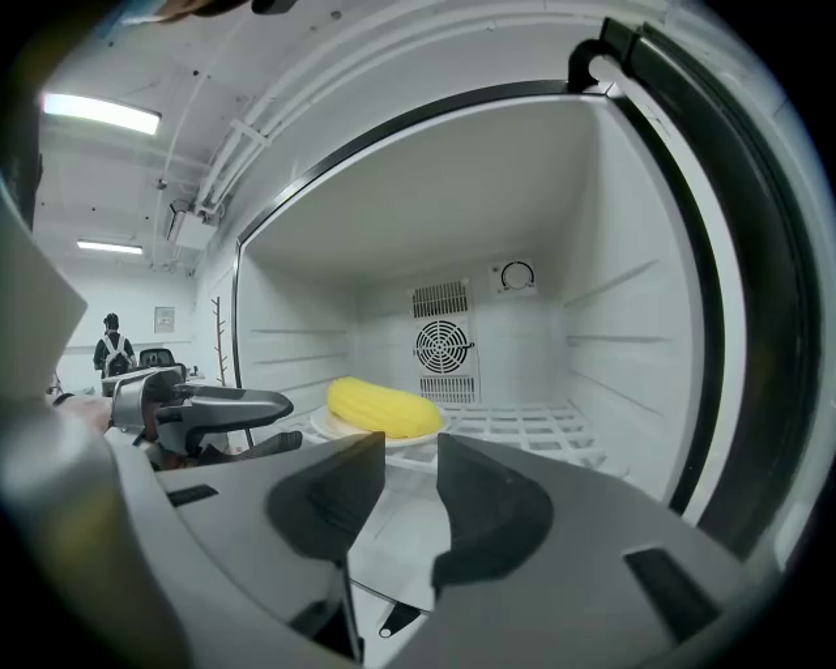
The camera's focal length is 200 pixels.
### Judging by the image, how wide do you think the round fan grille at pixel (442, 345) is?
~82 millimetres

